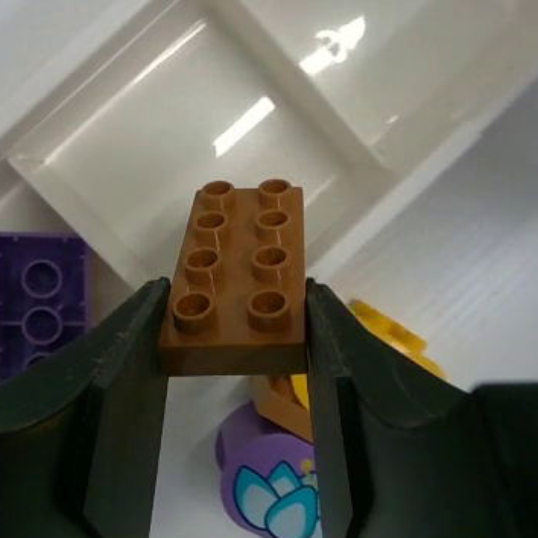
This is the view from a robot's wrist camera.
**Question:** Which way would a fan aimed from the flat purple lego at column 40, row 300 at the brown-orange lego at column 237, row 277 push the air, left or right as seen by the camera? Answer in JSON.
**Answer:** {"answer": "right"}

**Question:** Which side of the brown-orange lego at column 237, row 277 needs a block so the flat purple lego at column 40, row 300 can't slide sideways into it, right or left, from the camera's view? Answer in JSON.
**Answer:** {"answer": "left"}

